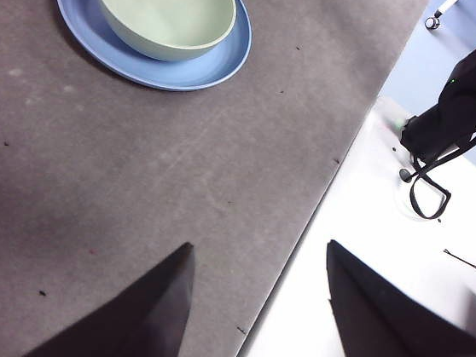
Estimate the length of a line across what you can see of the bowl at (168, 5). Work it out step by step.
Real size ≈ 13.4 cm
Edge pixels: (101, 8), (235, 8)
Size in the image = 235 - 101 = 134 px
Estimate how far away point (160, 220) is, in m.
0.342
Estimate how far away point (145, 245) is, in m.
0.328
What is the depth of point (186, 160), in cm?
37.6
